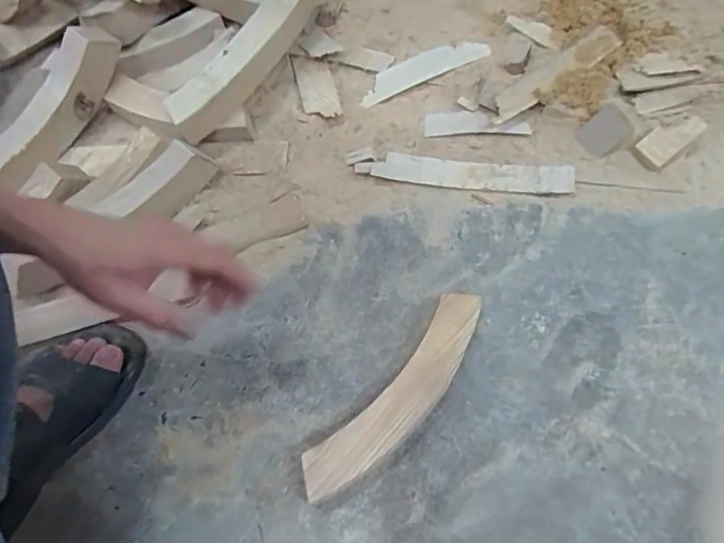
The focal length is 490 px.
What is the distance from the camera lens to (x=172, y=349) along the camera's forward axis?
566mm

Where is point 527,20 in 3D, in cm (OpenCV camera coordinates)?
(24.3, -36.8, 69.9)

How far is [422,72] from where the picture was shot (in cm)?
69.4

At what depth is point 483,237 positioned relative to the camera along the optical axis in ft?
1.968

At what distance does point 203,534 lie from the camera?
48.3 centimetres

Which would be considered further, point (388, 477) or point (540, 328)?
point (540, 328)

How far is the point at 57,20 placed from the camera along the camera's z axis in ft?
2.505

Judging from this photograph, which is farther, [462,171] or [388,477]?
[462,171]

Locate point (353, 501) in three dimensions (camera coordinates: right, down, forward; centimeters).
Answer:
(-0.7, 22.9, 48.4)

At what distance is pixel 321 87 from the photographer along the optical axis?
69.7cm

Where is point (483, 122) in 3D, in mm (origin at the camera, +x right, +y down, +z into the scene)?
(164, -201, 648)

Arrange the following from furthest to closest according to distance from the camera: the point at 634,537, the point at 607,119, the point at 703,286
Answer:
the point at 607,119 > the point at 703,286 > the point at 634,537

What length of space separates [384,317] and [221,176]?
0.292m

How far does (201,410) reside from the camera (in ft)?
1.760

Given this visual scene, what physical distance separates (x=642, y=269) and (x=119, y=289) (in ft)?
1.802

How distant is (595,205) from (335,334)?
0.366 metres

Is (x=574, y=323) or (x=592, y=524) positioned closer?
(x=592, y=524)

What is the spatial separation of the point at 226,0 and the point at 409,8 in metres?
0.278

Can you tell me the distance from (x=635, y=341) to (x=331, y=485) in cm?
36.5

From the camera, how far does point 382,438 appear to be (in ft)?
1.569

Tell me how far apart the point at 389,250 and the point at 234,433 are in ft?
0.892

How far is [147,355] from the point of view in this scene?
1.849ft

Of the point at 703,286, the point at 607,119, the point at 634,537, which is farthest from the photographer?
the point at 607,119
